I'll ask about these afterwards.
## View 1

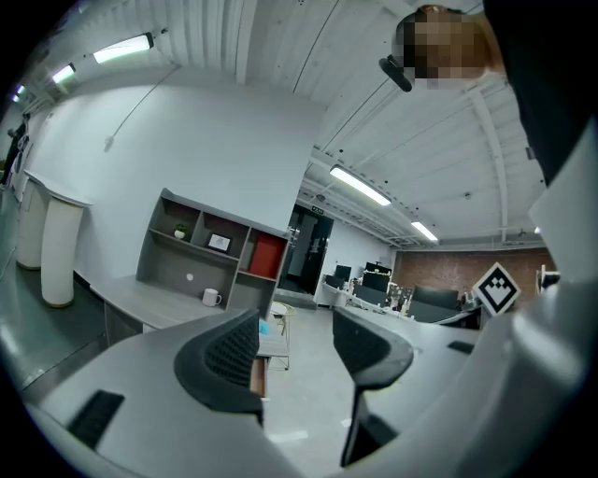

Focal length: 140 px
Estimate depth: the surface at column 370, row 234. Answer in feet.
16

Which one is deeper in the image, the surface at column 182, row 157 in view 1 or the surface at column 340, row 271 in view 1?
surface at column 340, row 271 in view 1

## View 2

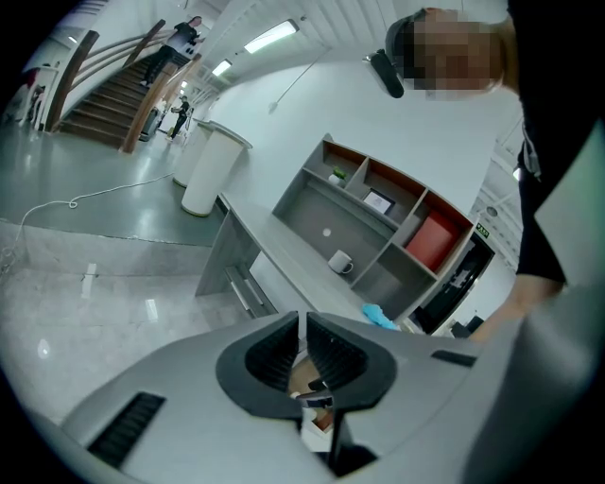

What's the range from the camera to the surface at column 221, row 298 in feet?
3

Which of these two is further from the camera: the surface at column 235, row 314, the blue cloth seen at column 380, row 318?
surface at column 235, row 314

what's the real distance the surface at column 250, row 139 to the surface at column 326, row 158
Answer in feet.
4

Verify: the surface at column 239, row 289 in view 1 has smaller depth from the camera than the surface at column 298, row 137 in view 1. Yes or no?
Yes.

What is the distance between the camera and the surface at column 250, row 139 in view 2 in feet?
5

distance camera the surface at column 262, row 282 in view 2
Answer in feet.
4

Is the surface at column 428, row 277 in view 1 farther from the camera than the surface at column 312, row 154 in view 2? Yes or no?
Yes.

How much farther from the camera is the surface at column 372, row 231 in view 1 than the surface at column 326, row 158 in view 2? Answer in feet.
12

